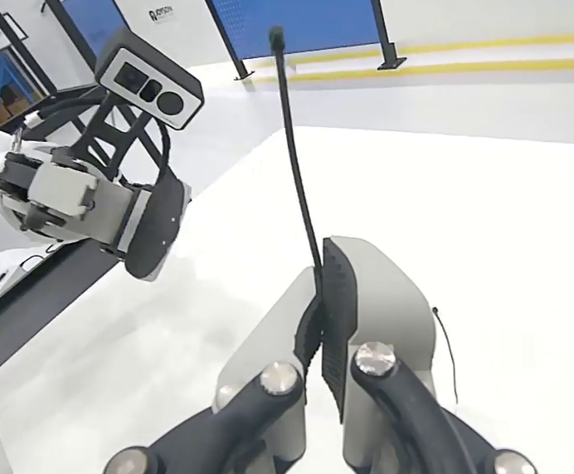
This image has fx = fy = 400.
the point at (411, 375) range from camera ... 0.08 m
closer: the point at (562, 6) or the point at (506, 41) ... the point at (562, 6)
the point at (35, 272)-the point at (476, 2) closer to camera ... the point at (35, 272)
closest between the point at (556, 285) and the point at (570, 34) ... the point at (556, 285)
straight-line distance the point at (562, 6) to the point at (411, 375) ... 1.89 m
